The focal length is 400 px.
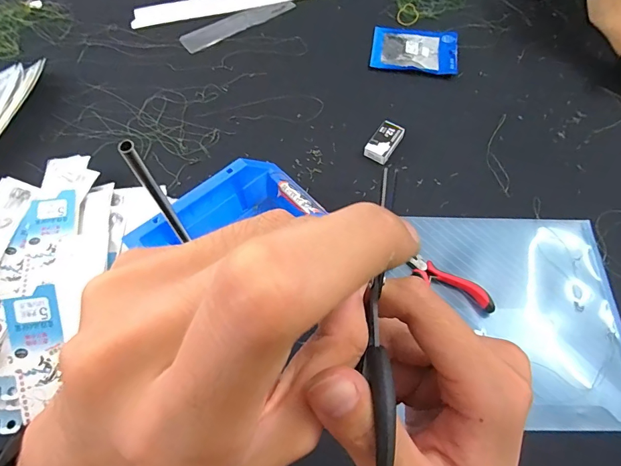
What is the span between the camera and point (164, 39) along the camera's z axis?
0.680m

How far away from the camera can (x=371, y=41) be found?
662 mm

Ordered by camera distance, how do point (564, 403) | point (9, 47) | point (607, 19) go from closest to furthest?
point (564, 403)
point (607, 19)
point (9, 47)

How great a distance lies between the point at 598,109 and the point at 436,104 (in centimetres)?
25.3

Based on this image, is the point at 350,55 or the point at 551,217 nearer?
the point at 551,217

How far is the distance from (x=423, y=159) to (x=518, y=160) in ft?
0.442

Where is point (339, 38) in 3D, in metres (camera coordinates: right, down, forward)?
(0.050, -0.323, 0.666)

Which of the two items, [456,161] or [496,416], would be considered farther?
[456,161]

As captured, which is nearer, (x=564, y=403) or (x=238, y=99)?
(x=564, y=403)

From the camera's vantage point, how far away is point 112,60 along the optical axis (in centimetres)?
65.5

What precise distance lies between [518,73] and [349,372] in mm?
666

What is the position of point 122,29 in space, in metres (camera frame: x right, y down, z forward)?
(-0.311, -0.339, 0.691)

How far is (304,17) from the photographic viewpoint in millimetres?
699

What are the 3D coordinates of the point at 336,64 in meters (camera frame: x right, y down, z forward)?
(0.042, -0.268, 0.636)

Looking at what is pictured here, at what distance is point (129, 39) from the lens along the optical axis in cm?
68.3

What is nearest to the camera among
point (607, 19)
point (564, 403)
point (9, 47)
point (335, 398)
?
point (335, 398)

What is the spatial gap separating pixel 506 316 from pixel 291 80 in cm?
44.8

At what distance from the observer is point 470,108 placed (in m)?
0.591

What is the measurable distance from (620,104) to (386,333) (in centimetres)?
66.3

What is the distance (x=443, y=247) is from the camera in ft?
1.578

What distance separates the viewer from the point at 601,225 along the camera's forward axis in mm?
490

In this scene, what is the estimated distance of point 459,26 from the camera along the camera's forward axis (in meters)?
0.684

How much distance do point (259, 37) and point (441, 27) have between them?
1.027ft
